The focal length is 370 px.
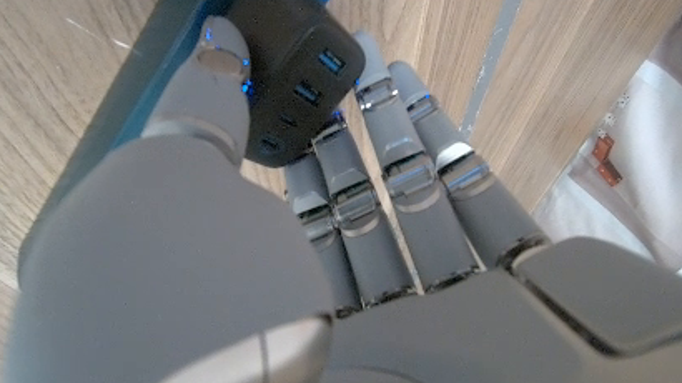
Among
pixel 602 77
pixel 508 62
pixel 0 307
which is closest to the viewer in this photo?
pixel 0 307

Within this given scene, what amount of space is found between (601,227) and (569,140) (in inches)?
6.42

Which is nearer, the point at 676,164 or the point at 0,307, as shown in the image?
the point at 0,307

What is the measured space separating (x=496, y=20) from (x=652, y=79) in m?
0.31

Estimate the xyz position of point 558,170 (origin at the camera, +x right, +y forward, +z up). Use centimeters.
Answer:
(33.2, 56.8, 2.9)

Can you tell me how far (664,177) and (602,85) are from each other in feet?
0.48

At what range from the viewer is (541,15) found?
0.951ft

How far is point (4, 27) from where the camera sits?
14.1 cm

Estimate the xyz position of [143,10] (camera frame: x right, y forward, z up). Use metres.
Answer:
(-0.083, 0.159, 0.070)

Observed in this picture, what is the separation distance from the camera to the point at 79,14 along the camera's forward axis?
149mm

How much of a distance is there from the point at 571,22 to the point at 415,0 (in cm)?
17.6

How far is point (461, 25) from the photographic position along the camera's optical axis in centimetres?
25.5

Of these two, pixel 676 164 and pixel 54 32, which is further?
pixel 676 164

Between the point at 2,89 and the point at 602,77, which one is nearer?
the point at 2,89

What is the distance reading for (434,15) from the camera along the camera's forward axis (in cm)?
23.8

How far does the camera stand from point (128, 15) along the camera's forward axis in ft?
0.52

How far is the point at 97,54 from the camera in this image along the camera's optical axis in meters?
0.16

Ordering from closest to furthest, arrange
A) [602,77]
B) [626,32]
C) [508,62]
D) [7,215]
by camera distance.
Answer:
[7,215] < [508,62] < [626,32] < [602,77]

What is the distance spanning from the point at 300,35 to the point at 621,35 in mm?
400

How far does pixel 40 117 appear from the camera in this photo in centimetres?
16.8

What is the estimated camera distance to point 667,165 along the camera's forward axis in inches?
17.99

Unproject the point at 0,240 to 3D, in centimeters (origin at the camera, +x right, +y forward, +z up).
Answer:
(-18.5, 20.1, -2.5)

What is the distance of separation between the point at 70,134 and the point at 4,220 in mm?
63
